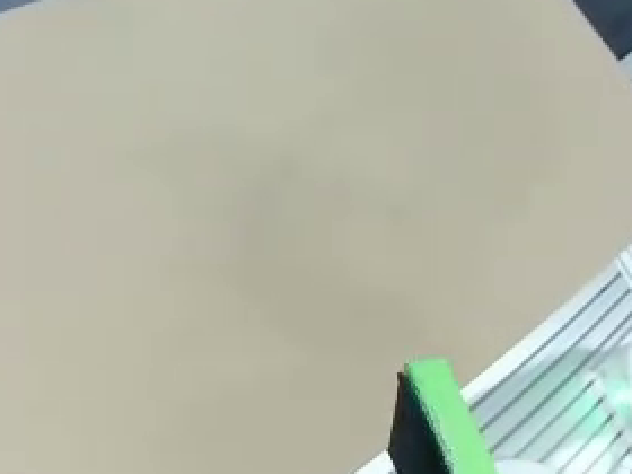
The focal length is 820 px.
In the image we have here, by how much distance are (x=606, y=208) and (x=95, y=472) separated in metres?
0.745

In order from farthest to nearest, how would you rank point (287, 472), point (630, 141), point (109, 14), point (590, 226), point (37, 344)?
point (630, 141) > point (590, 226) > point (109, 14) > point (287, 472) > point (37, 344)

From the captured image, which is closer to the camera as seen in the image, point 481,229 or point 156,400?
point 156,400

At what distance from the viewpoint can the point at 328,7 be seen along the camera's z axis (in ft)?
3.308

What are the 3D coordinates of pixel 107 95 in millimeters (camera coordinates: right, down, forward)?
(-217, -148, 830)

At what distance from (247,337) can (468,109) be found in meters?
0.443

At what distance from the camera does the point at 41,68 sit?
31.91 inches

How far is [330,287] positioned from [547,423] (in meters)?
0.425

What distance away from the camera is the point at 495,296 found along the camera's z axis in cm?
93.6

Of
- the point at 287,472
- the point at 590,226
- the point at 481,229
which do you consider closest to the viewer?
the point at 287,472

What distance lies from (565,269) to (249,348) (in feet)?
1.431

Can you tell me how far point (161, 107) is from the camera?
85.0 centimetres

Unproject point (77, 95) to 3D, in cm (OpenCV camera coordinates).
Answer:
(-24.5, -14.6, 81.5)

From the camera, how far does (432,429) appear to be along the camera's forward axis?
121 millimetres

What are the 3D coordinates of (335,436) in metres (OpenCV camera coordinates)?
(0.023, 0.195, 0.789)

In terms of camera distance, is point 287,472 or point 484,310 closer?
point 287,472

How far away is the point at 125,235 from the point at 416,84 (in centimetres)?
43.6

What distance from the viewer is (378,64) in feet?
3.295

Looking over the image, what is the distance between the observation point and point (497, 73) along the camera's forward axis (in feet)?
3.576

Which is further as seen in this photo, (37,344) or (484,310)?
(484,310)

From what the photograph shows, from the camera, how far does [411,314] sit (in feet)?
2.883

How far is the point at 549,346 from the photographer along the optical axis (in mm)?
1125

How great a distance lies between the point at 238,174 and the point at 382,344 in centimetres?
23.3
